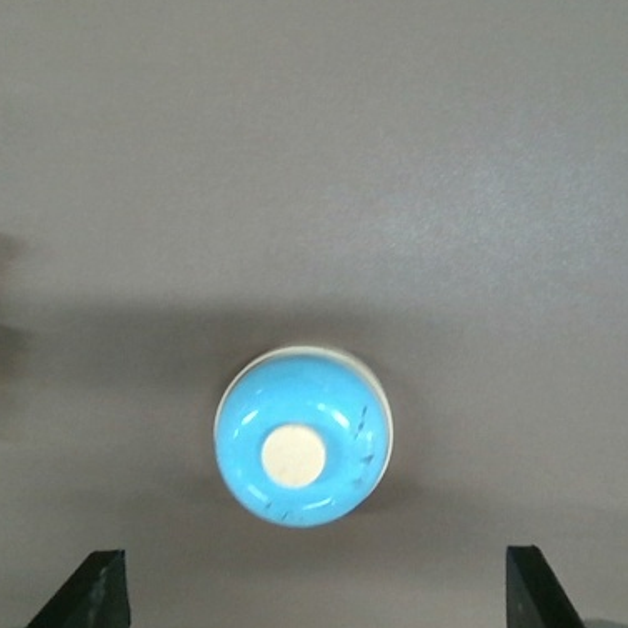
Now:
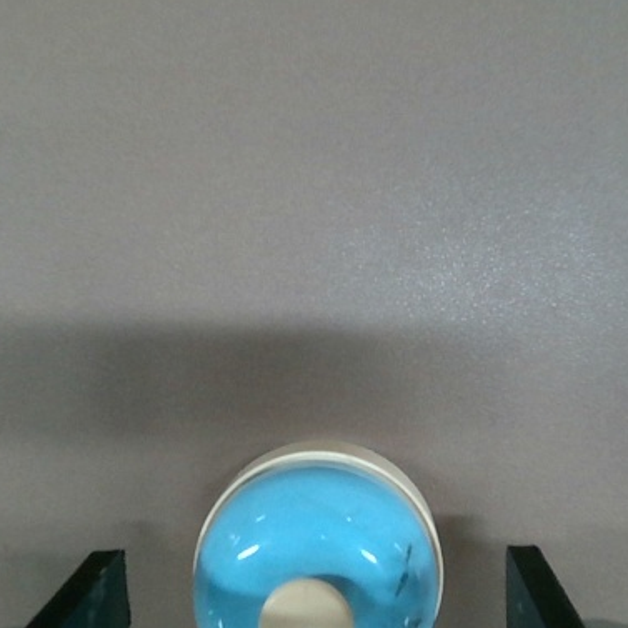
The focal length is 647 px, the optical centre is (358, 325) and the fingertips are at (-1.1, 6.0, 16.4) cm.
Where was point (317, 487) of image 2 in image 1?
[302, 367]
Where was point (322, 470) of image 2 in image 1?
[304, 359]
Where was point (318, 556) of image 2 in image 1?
[301, 412]
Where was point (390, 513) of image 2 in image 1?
[354, 388]
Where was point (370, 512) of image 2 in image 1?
[338, 385]
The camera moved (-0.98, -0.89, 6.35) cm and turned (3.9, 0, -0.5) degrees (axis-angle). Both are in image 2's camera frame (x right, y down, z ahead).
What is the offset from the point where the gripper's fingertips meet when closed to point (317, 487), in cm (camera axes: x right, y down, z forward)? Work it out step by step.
Match in image 1: (302, 367)
Lens distortion: small
Without the rotation = (302, 367) rotated by (-3.9, 0, 0.5) degrees = (301, 411)
Parallax in y = 411 - 487 = -76 px
Pixels from centre = 411 - 325 = 86 px
Depth = (focal length * move down - pixels from centre * move ahead) / parallax = (647 * (-0.89) - 86 * 6.35) / (-76) = (-575.83 - 546.1) / (-76) = -1121.93 / (-76) = 14.8 cm
Right of the camera = (x - centre x) * depth / focal length = (317 - 358) * 14.8 / 647 = -0.9 cm
Down from the camera = (y - centre y) * depth / focal length = (487 - 325) * 14.8 / 647 = 3.7 cm
Offset = (right, down, depth) - fingertips = (-0.9, 3.7, 14.8) - (-1.1, 6.0, 16.4) = (0.2, -2.3, -1.6) cm
Between the fingers? no
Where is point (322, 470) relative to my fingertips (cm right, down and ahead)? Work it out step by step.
Match in image 1: (304, 359)
Lens distortion: small
Without the rotation = (304, 359) rotated by (-3.9, 0, 0.5) degrees = (303, 403)
Parallax in y = 403 - 470 = -67 px
Pixels from centre = 403 - 325 = 78 px
Depth = (focal length * move down - pixels from centre * move ahead) / parallax = (647 * (-0.89) - 78 * 6.35) / (-67) = (-575.83 - 495.3) / (-67) = -1071.13 / (-67) = 16.0 cm
Right of the camera = (x - centre x) * depth / focal length = (322 - 358) * 16.0 / 647 = -0.9 cm
Down from the camera = (y - centre y) * depth / focal length = (470 - 325) * 16.0 / 647 = 3.6 cm
Offset = (right, down, depth) - fingertips = (-0.9, 3.6, 16.0) - (-1.1, 6.0, 16.4) = (0.2, -2.4, -0.4) cm
Between the fingers? no
